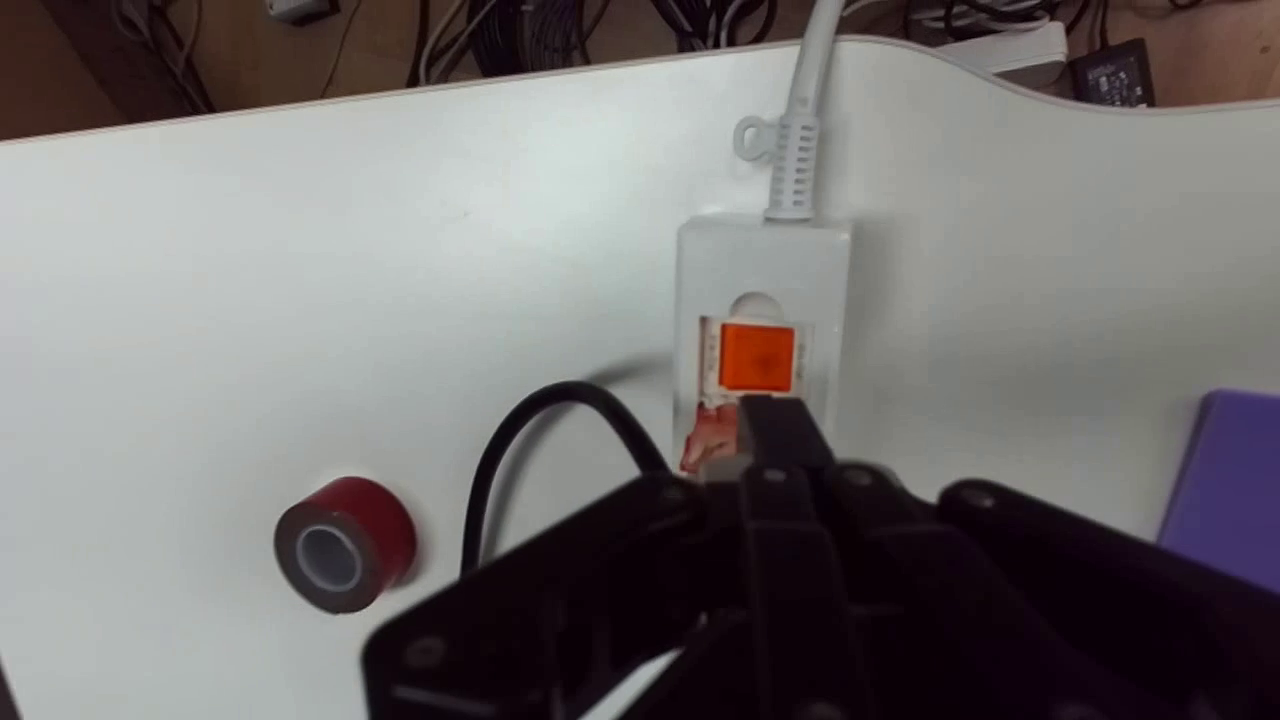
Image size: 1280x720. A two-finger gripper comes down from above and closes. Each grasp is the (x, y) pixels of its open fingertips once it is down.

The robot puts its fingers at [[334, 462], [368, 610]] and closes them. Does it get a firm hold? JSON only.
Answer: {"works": true}

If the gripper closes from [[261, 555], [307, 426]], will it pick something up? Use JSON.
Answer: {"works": false, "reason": "slips"}

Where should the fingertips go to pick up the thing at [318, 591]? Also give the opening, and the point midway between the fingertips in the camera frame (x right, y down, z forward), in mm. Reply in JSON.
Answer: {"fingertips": [[298, 471], [410, 601]], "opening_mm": 74, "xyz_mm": [-124, 75, 315]}

